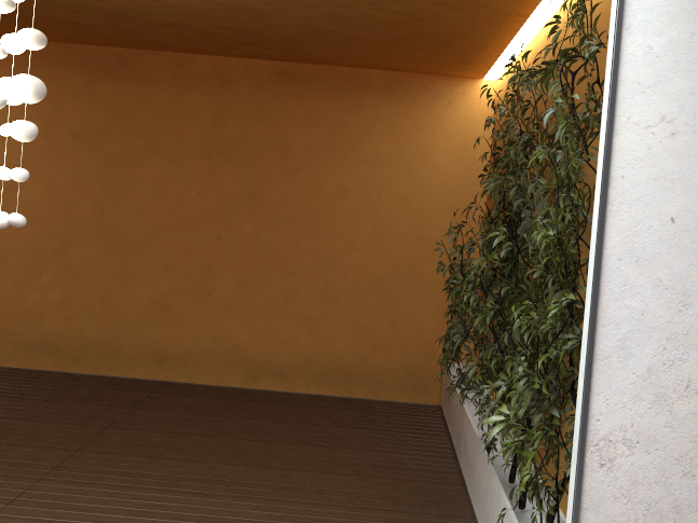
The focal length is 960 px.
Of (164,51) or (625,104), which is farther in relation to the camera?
(164,51)

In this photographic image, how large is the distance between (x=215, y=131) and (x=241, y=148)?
284mm

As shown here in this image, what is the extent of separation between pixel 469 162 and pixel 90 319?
3757 mm

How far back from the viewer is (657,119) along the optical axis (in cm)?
297

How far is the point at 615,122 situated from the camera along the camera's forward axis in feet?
9.76

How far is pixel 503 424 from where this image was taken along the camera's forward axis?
124 inches

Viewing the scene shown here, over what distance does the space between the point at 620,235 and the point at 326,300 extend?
588cm

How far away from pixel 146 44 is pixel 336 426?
372 centimetres

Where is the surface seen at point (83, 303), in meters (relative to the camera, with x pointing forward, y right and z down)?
(8.85, -2.43, 0.38)

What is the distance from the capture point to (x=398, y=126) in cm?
867

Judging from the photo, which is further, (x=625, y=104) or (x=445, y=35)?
(x=445, y=35)

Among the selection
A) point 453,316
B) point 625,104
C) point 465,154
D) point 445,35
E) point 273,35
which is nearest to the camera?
point 625,104

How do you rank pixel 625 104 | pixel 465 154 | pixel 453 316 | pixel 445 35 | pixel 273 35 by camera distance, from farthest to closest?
1. pixel 465 154
2. pixel 273 35
3. pixel 445 35
4. pixel 453 316
5. pixel 625 104

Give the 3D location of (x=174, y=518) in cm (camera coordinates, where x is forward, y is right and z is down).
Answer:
(509, -91, 134)

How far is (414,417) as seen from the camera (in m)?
8.08

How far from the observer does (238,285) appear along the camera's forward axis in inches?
346

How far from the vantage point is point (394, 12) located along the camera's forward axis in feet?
20.1

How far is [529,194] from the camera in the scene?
4273 mm

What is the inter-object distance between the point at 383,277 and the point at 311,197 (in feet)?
3.22

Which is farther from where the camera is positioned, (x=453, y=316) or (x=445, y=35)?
(x=445, y=35)

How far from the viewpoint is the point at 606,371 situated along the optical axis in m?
3.01

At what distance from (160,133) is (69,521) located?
458 cm

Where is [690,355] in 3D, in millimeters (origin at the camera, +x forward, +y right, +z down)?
(3002, 1076, 295)
